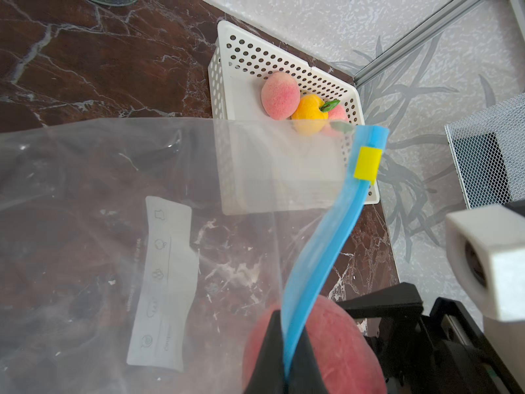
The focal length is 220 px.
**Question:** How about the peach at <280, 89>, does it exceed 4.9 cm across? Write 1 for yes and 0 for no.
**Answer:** 1

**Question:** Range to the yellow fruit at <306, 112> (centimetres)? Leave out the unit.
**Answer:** 43.0

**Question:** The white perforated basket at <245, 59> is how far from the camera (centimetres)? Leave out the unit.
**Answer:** 37.1

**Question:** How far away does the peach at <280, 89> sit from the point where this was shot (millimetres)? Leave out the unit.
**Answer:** 386

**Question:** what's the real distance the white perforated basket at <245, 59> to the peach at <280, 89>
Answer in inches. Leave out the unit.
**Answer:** 2.8

